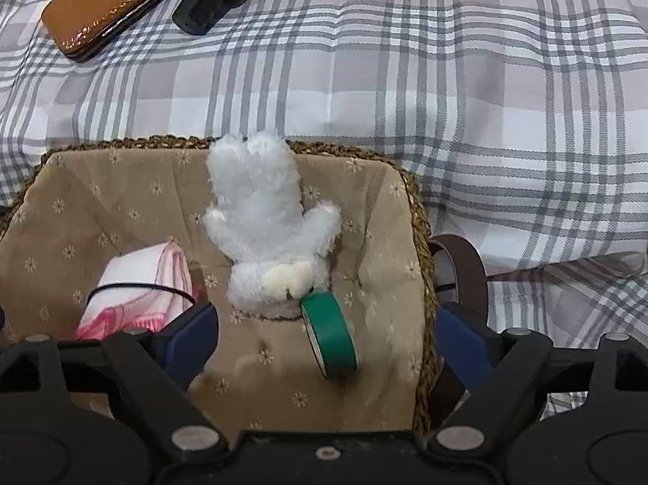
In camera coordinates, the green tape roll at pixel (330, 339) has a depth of 22.1 cm.
